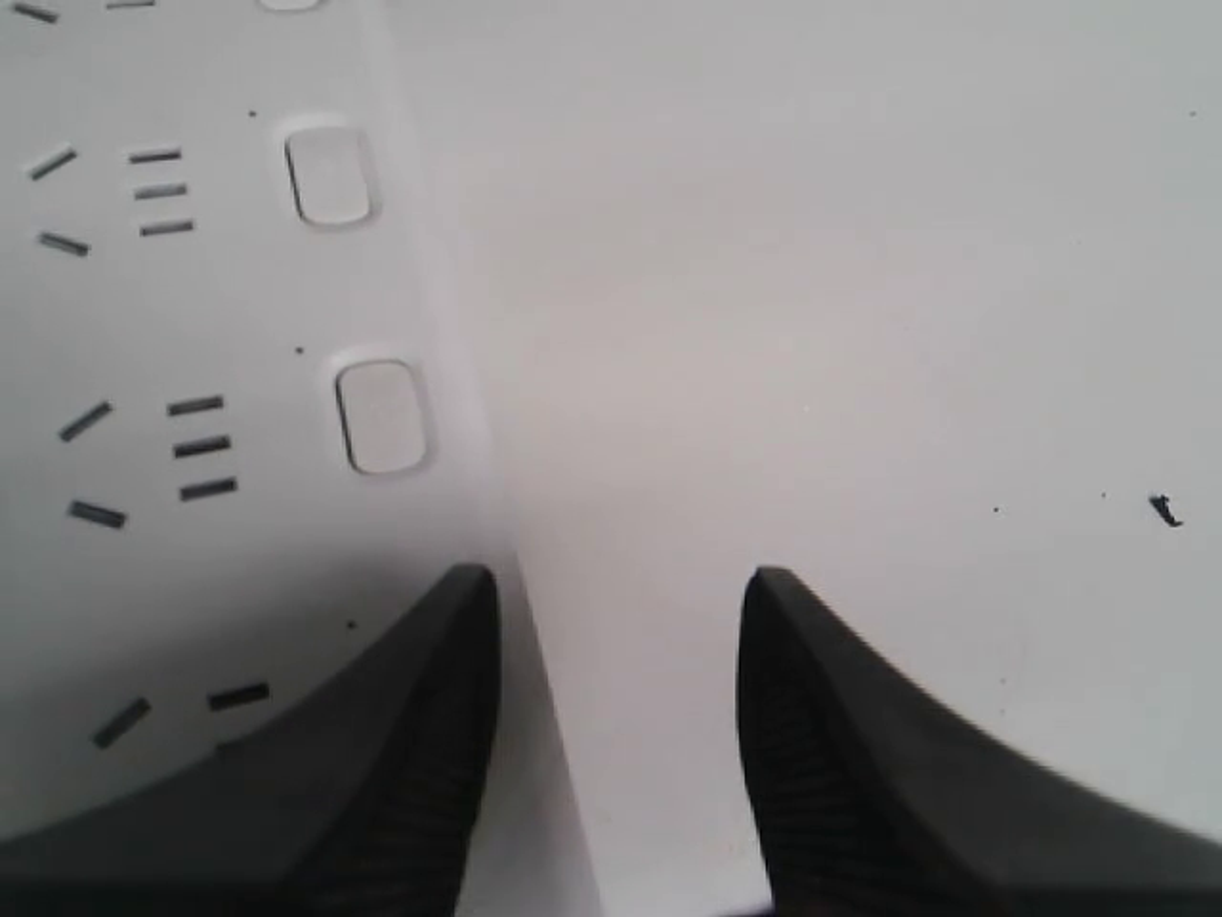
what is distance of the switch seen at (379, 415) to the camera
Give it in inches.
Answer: 5.7
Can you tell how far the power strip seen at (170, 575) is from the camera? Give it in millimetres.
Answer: 132
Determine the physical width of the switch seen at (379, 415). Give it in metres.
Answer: 0.013
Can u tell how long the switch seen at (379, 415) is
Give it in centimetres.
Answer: 1.9
